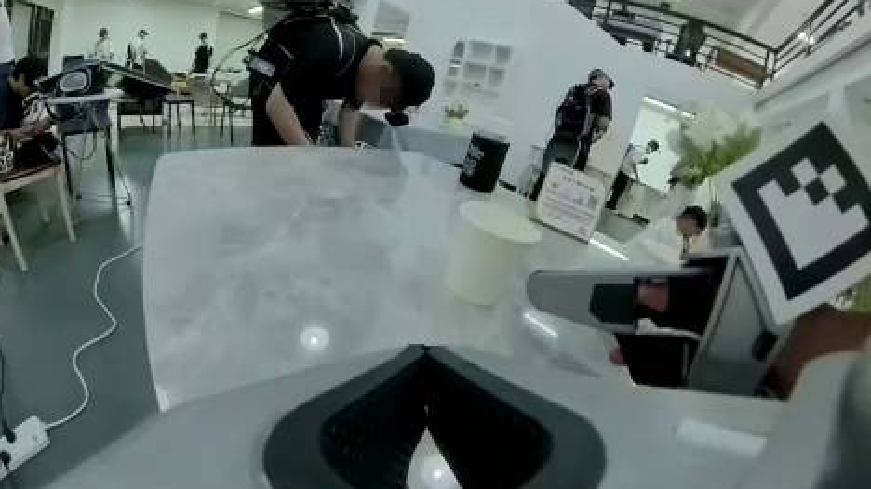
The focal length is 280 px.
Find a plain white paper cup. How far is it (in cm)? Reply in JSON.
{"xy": [492, 240], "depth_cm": 20.7}
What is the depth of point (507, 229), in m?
0.22
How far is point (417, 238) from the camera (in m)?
0.32
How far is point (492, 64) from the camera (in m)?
3.50
